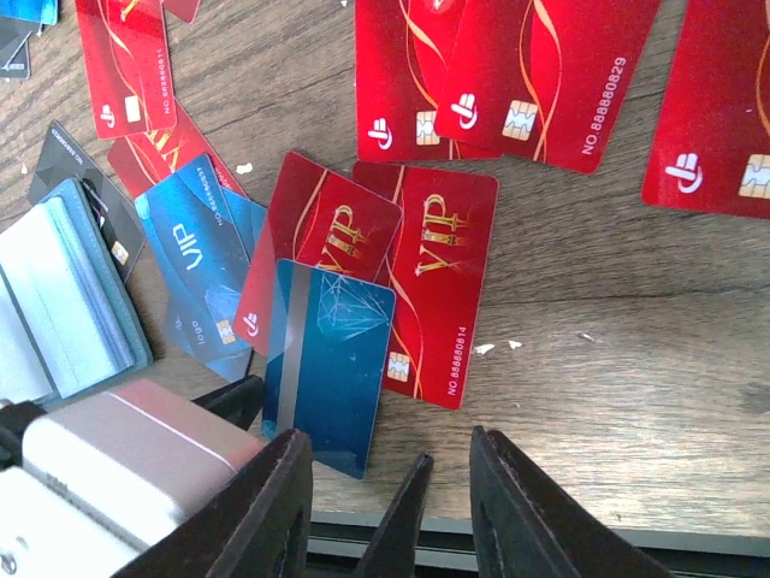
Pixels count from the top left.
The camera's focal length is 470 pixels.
If the black card at pixel (63,159) were shoved to the right across the picture, would it head toward the middle or the edge?
(A) the edge
(B) the middle
B

If you stood behind the lens, would the blue credit card at pixel (332,319) be on your right compared to the black card at pixel (63,159)?
(A) no
(B) yes
B

Sorting by position in the frame with the lowest in the image listed first, which of the black card at pixel (63,159) or the blue credit card at pixel (332,319) comes first?
(A) the blue credit card
(B) the black card
A

